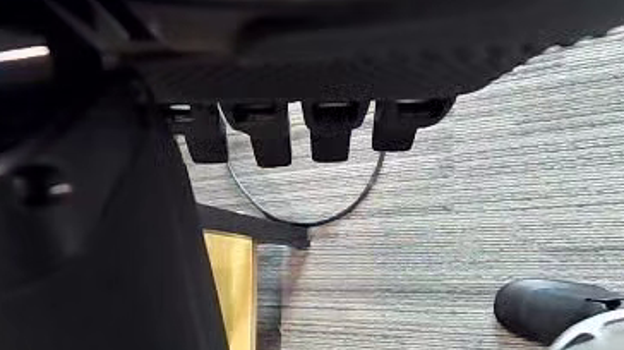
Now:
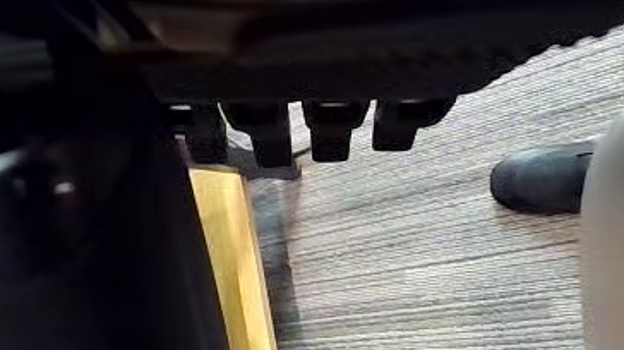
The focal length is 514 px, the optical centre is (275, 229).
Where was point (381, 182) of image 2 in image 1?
[387, 272]
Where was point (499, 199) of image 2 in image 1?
[500, 319]
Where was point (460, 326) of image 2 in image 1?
out of view
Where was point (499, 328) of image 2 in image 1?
out of view
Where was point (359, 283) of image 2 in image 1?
out of view
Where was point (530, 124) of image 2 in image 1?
[543, 252]
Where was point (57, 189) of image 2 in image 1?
on the gripper
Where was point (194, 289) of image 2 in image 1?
on the gripper
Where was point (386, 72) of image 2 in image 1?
on the gripper
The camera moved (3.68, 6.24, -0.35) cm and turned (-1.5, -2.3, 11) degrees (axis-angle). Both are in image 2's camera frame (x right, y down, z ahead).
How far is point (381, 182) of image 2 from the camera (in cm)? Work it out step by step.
Match in image 1: (387, 272)
Lens distortion: small
Without the rotation = (387, 272) rotated by (1.5, 2.3, -11) degrees = (413, 235)
Disparity in y = 235 − 182 = 53 px
Pixels from centre = 235 − 229 = 6 px
Depth = (focal length × move down − pixels from centre × move ahead) / disparity = (514 × 6.24 − 6 × (-0.35)) / 53 = (3207.36 − (-2.1)) / 53 = 3209.46 / 53 = 60.6 cm
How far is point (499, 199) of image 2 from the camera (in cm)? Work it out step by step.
Match in image 1: (500, 319)
Lens distortion: small
Without the rotation = (500, 319) rotated by (1.5, 2.3, -11) degrees = (536, 260)
Disparity in y = 260 − 199 = 61 px
Pixels from centre = 260 − 229 = 31 px
Depth = (focal length × move down − pixels from centre × move ahead) / disparity = (514 × 6.24 − 31 × (-0.35)) / 61 = (3207.36 − (-10.85)) / 61 = 3218.21 / 61 = 52.8 cm
